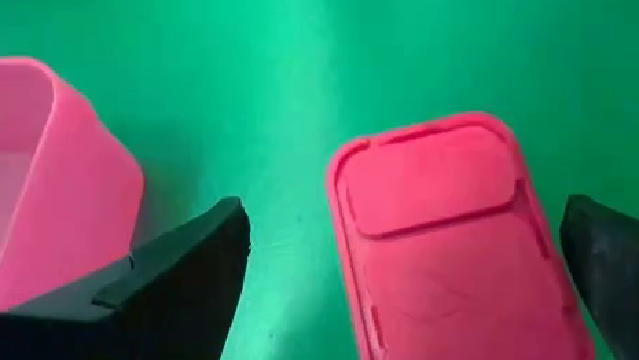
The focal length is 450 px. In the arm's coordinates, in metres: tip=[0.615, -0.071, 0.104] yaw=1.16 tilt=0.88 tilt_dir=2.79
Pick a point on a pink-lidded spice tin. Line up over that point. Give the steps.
Pink-lidded spice tin: at (450, 252)
Going straight down, the gripper lands at: (405, 221)
Gap right in the image ≈ 0.010 m
Gap up in the image ≈ -0.009 m
Image right, in the arm's axes = (cos(yaw), sin(yaw)) = (cos(1.16), sin(1.16)) = (0.399, 0.917)
Image up, in the arm's axes = (-sin(yaw), cos(yaw)) = (-0.917, 0.399)
Move = gap right * image right + gap up * image up = 0.010 * (0.399, 0.917) + (-0.009) * (-0.917, 0.399) = (0.012, 0.006) m
Target = tip + move = (0.615, -0.071) + (0.012, 0.006) = (0.627, -0.065) m
Length of the move = sqrt(0.012^2 + 0.006^2) = 0.013 m
Lined up before the move (within 0.02 m)? 0.013 < 0.02, so yes
